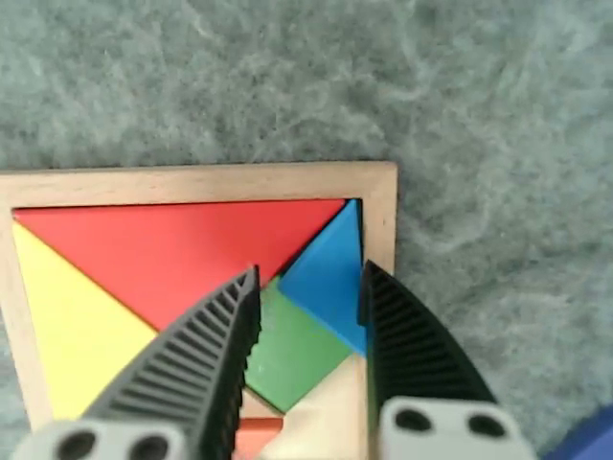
So how far away from us is the red triangle near column 183, row 249 in this picture?
Options: 0.61 metres | 0.13 metres | 0.28 metres
=> 0.13 metres
Find the real distance, not the image one, between the yellow triangle near column 72, row 327 and the square wooden tray near column 212, row 178.
Options: 0.03 metres | 0.13 metres | 0.07 metres | 0.02 metres
=> 0.07 metres
Camera-to-yellow triangle near column 72, row 327 range?
Options: 0.27 metres | 0.13 metres | 0.19 metres | 0.38 metres
=> 0.13 metres
Report the depth value at the blue triangle near column 330, row 273.
Options: 0.23 metres | 0.77 metres | 0.43 metres | 0.13 metres
=> 0.13 metres
Kindly provide the distance between the red triangle near column 183, row 249 and the blue triangle near column 330, row 273.
Options: 0.02 metres | 0.01 metres | 0.04 metres
=> 0.04 metres
Compute the norm of the vector from the spot at pixel column 169, row 346 to the spot at pixel column 465, row 31.
Options: 0.08 metres | 0.16 metres | 0.11 metres | 0.06 metres
=> 0.11 metres
